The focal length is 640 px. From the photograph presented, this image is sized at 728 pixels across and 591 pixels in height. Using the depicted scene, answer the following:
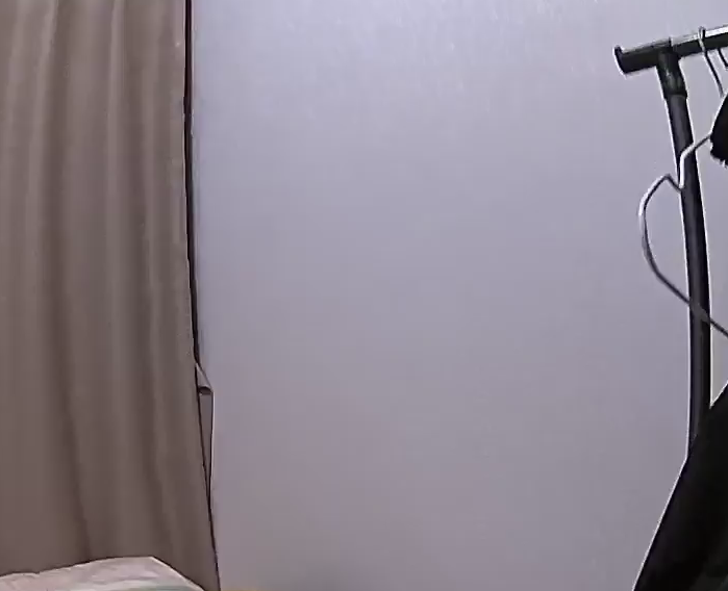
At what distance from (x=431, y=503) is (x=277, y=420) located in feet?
1.353

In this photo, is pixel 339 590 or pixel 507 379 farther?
pixel 339 590

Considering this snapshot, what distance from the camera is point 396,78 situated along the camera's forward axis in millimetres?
986

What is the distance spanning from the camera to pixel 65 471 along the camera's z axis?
1.262 m

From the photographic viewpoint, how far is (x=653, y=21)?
0.651 metres

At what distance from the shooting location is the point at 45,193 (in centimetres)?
131.7

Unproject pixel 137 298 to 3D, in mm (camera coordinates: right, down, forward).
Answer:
(-514, -8, 1418)

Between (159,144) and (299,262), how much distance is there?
0.592 m

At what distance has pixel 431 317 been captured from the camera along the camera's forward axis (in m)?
0.903

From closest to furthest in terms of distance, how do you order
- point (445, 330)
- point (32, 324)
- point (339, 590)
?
point (445, 330) < point (339, 590) < point (32, 324)

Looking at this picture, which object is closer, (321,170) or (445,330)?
(445,330)

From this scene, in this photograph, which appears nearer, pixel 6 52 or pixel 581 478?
pixel 581 478

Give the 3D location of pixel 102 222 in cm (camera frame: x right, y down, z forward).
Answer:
(-58.5, -19.2, 138.9)

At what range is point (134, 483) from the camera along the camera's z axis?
133.6 cm

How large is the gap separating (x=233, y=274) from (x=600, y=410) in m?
0.863

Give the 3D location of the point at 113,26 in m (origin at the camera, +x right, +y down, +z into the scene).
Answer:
(-0.592, -0.728, 1.457)

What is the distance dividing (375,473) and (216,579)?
63.2cm

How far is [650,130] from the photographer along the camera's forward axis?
2.163 feet

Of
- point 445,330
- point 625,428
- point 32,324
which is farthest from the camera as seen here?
point 32,324

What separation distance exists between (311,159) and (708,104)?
2.330ft

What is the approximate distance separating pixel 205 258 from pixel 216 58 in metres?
0.506

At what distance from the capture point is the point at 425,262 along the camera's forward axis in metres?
0.922

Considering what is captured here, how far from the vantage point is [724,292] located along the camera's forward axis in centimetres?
58.4
